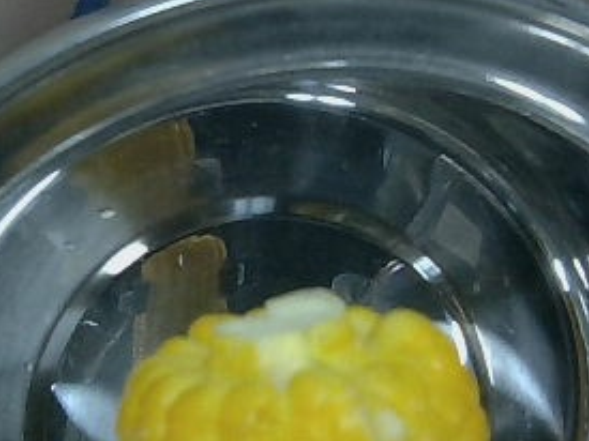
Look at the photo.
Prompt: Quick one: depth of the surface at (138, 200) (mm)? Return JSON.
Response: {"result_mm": 265}

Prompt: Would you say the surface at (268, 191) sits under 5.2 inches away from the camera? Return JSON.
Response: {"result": false}

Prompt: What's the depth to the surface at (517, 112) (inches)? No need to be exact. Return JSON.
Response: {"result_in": 8}

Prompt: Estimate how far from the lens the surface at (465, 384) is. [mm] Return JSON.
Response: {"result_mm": 145}

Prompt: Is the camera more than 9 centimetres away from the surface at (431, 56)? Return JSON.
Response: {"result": true}

